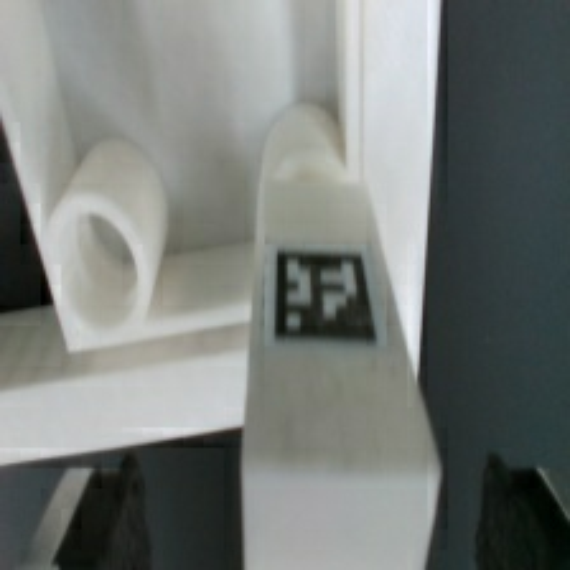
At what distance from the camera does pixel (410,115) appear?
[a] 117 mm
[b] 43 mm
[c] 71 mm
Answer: a
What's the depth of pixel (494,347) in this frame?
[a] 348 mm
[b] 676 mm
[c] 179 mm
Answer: c
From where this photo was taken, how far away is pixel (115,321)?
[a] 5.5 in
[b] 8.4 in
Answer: a
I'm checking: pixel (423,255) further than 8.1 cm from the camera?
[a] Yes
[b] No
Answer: a
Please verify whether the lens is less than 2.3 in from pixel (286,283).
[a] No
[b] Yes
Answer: a
